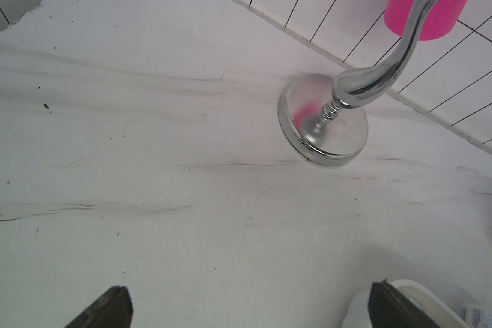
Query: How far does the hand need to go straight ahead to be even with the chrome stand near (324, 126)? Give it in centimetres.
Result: 28.3 centimetres forward.
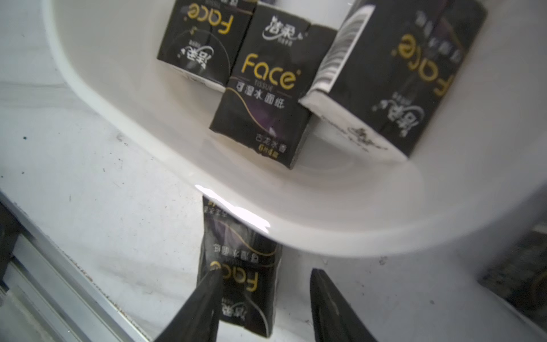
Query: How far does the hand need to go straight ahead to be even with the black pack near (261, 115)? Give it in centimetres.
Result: 3.1 centimetres forward.
